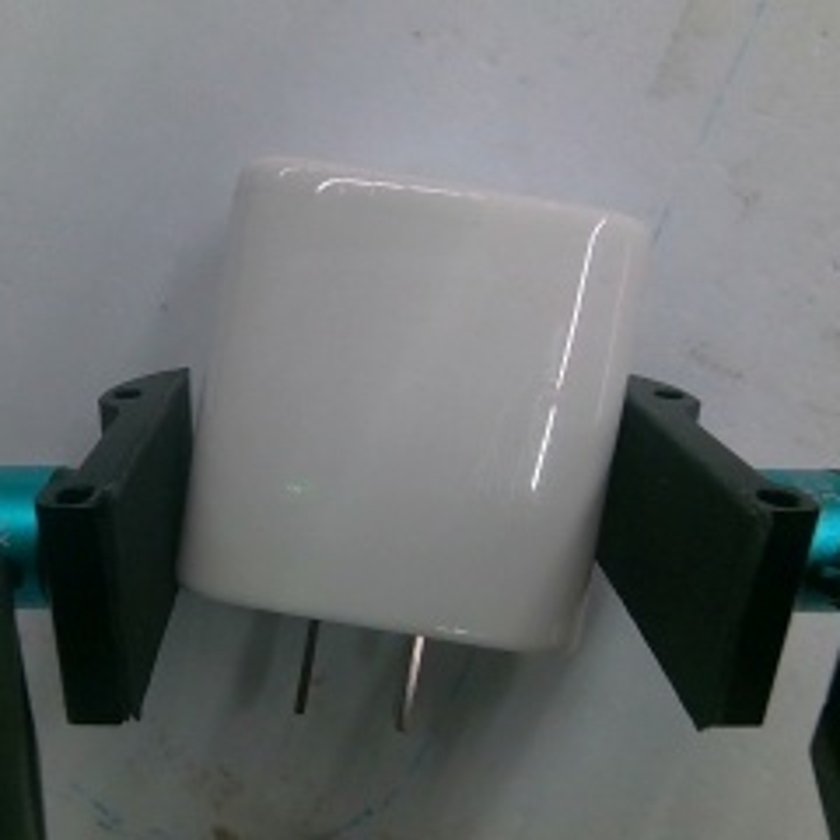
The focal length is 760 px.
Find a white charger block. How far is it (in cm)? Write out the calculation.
Location: (418, 383)
Edge pixels: (373, 625), (447, 186)
Apparent size = √((447 − 373)² + (625 − 186)²) = 445 px
Physical size ≈ 4.5 cm
Distance = focal length × physical size / apparent size = 760 × 4.5 / 445 = 7.7 cm
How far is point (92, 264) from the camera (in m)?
0.107
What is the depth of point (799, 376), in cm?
10.6
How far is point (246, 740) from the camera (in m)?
0.109
